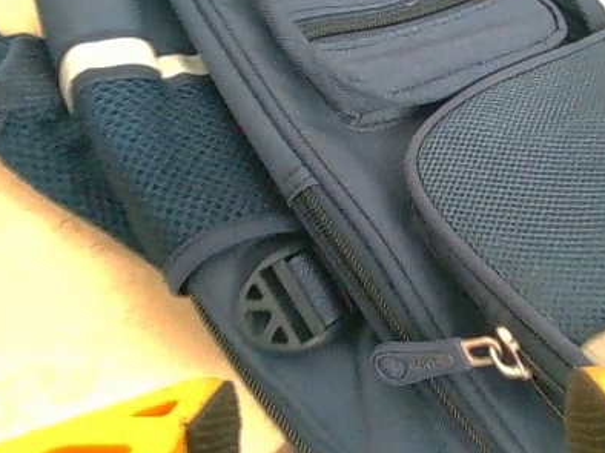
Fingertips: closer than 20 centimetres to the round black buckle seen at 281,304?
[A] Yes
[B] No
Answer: A
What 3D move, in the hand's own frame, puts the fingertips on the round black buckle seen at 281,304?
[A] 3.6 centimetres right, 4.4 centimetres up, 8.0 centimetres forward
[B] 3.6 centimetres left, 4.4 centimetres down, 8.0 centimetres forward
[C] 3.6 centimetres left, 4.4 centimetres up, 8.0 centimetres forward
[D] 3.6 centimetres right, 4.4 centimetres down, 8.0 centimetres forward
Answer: B
